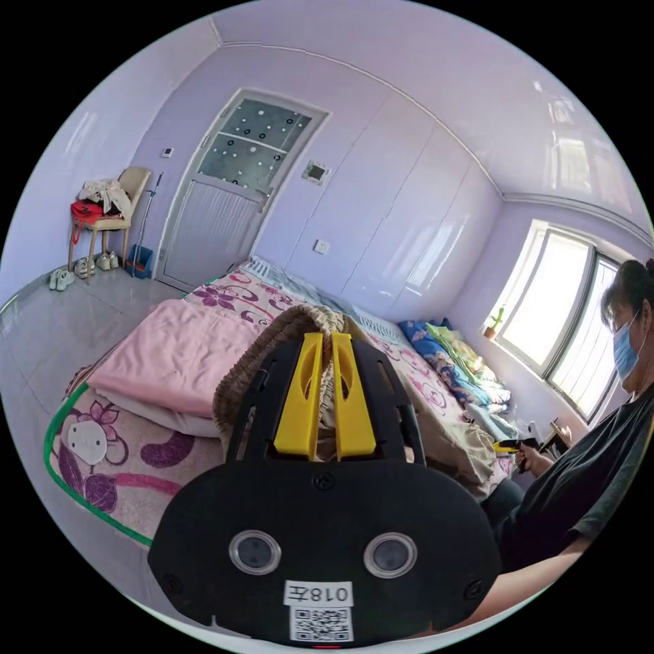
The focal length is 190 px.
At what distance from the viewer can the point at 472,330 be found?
164.0 cm

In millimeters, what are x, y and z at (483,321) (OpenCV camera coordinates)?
(1555, -104, 1549)

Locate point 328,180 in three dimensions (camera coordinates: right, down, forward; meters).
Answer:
(0.000, -1.197, 1.229)

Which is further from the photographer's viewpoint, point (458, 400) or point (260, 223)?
point (260, 223)

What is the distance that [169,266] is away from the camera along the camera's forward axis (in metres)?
1.326

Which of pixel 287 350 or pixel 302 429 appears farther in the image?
pixel 287 350

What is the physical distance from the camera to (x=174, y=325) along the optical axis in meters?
0.329

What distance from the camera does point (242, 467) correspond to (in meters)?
0.048

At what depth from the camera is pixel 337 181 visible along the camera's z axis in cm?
124.0

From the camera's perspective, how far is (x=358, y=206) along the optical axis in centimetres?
135.5

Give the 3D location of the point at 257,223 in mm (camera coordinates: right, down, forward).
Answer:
(-571, -871, 1322)

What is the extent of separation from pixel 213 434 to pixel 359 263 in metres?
1.616

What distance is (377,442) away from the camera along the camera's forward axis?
0.204ft

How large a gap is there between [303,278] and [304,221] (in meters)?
0.475

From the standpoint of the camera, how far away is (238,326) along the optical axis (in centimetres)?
46.3

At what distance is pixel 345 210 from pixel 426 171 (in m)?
0.909

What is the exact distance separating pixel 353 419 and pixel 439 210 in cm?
207.6

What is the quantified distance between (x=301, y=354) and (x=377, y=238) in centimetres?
167.9

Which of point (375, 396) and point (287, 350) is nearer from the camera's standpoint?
point (375, 396)

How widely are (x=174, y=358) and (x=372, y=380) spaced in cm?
34.2

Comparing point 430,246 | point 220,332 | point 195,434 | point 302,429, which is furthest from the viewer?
point 430,246

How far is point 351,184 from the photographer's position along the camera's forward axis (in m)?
1.265

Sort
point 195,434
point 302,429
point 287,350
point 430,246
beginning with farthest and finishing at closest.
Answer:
point 430,246 → point 195,434 → point 287,350 → point 302,429
